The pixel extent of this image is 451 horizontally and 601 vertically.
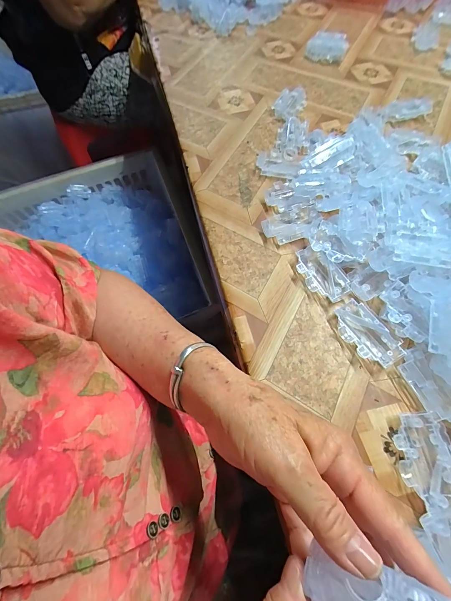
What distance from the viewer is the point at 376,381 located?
255mm

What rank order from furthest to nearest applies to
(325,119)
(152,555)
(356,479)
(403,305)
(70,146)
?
1. (70,146)
2. (325,119)
3. (403,305)
4. (152,555)
5. (356,479)

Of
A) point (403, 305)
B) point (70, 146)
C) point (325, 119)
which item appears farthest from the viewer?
point (70, 146)

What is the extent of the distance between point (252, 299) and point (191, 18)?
568 millimetres

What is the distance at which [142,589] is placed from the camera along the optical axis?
202 millimetres

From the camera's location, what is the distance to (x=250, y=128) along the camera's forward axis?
0.411m

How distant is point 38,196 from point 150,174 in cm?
36.2

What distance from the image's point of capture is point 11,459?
0.156 meters

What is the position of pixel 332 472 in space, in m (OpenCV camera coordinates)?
(0.061, 0.098, 0.156)

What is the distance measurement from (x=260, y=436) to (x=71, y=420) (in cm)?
13.2

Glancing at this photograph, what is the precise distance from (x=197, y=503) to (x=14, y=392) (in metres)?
0.201

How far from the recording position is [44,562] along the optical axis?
159 mm

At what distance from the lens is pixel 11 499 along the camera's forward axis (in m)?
0.151

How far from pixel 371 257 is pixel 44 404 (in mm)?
309

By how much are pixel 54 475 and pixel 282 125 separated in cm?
47.3

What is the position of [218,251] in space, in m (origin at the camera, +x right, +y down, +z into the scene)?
(-0.008, -0.058, 0.330)

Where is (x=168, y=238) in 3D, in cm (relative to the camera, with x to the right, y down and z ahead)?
(-15.2, -16.8, 74.2)

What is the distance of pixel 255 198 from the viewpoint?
360mm

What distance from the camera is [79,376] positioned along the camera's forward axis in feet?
0.674

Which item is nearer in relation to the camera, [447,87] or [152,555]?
[152,555]

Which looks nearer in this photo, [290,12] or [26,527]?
[26,527]

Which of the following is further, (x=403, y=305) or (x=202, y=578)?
(x=202, y=578)

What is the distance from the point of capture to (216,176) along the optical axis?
1.254ft
